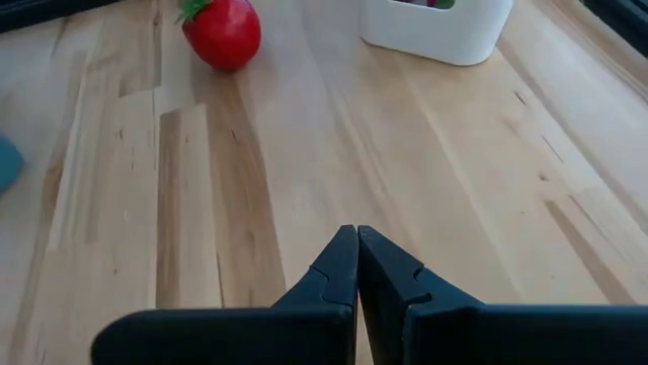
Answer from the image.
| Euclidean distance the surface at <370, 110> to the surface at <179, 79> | 19.3 cm |
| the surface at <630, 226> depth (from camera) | 20.1 cm |
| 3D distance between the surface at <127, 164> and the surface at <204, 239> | 10.9 cm |
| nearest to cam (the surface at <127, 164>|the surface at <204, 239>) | the surface at <204, 239> |
